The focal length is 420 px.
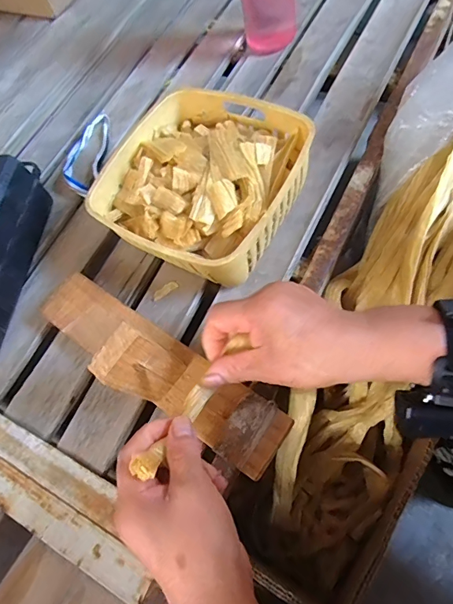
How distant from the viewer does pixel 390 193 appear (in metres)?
0.452

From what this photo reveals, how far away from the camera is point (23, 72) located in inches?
26.06

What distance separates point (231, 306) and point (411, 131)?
0.963ft

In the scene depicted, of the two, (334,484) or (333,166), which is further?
(334,484)

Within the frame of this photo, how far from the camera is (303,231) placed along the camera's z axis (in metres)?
0.452

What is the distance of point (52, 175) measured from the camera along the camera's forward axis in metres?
0.565

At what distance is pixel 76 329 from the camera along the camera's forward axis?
42.8 cm

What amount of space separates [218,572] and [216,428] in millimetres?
133

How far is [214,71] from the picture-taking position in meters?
0.595

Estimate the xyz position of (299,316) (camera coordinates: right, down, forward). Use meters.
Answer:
(0.049, 0.010, 0.285)

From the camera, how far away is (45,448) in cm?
40.6

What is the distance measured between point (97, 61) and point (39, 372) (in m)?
0.484

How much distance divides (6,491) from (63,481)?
2.19 inches

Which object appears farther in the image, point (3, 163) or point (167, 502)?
point (3, 163)

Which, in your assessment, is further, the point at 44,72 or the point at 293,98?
the point at 44,72

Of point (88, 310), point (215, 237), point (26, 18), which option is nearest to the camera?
point (215, 237)

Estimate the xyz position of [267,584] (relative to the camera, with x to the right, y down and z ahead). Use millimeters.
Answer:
(39, 266, 399)

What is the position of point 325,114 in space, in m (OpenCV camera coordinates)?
(0.118, -0.225, 0.510)

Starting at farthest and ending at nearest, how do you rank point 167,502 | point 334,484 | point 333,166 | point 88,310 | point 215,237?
point 334,484, point 333,166, point 88,310, point 215,237, point 167,502

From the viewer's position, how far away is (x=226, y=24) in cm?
62.6

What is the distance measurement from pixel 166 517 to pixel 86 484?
0.528 feet

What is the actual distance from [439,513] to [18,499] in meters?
0.584

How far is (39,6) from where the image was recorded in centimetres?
71.5
